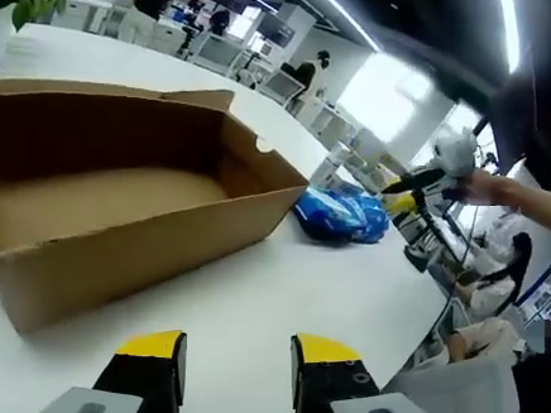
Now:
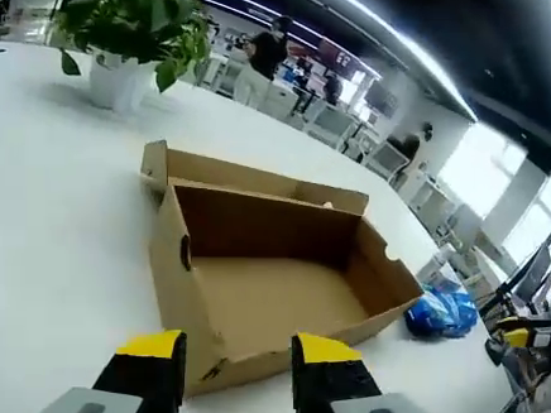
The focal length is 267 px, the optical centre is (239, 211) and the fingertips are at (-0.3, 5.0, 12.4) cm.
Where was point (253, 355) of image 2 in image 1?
[31, 247]
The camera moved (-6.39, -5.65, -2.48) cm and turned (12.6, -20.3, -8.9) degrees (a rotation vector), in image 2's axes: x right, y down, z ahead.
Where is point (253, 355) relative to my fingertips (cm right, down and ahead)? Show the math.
Match in image 1: (31, 247)
Lens distortion: too large to triangulate
Depth by eye ≈ 13.2 cm
Right of the camera ≈ 0.8 cm
Down from the camera ≈ 8.0 cm
Offset = (right, down, depth) - fingertips = (0.8, 8.0, 13.2) - (-0.3, 5.0, 12.4) = (1.1, 3.0, 0.8) cm
Would the fingertips close on that exact spot? no
